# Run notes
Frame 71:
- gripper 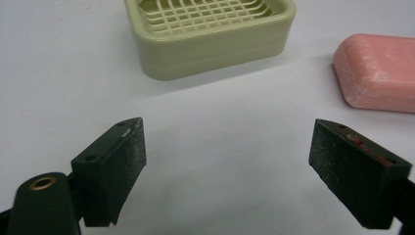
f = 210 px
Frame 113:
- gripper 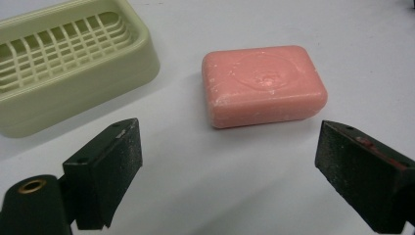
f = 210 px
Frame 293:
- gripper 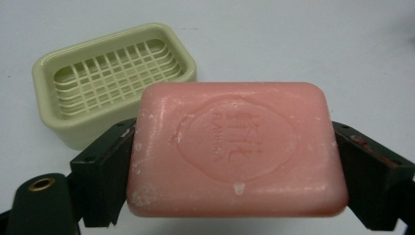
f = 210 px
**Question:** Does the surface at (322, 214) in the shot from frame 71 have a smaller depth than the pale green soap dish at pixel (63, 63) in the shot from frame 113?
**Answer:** Yes

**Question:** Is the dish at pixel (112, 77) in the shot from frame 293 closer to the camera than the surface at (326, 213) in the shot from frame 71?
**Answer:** No

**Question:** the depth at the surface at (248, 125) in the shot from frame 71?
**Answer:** 5.4 inches

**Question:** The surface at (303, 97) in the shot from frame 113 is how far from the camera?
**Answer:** 5.1 inches

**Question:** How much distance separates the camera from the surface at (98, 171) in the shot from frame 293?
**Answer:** 2.4 inches

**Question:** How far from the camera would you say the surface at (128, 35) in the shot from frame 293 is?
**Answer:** 7.8 inches

